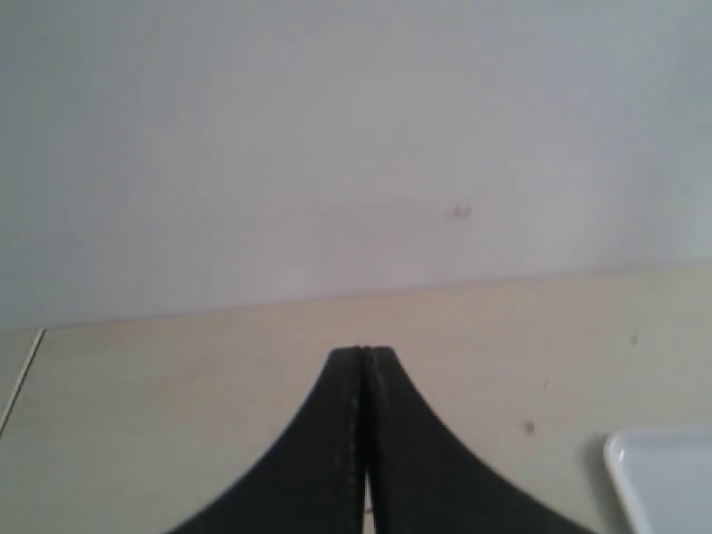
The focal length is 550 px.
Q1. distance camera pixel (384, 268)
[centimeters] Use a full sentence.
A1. Pixel (384, 268) lies at roughly 65.4 cm from the camera.

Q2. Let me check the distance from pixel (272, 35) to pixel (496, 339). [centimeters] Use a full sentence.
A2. The estimated distance from pixel (496, 339) to pixel (272, 35) is 41.0 cm.

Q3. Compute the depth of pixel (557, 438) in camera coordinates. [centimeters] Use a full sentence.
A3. The estimated depth of pixel (557, 438) from the camera is 53.6 cm.

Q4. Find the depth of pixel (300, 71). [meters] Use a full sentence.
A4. In this image, the depth of pixel (300, 71) is roughly 0.488 m.

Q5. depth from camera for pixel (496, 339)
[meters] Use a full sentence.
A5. From where the picture was taken, pixel (496, 339) is about 0.637 m away.

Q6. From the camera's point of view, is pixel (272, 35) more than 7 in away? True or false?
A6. True.

